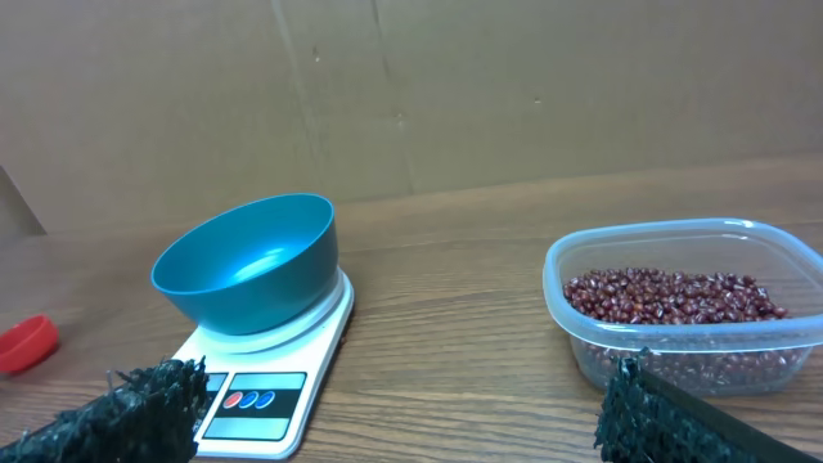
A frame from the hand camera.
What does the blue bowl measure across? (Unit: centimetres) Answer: 13.6cm wide.
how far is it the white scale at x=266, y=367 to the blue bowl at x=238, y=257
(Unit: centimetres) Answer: They're about 14.6cm apart.
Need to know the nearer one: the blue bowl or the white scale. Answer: The white scale, it seems.
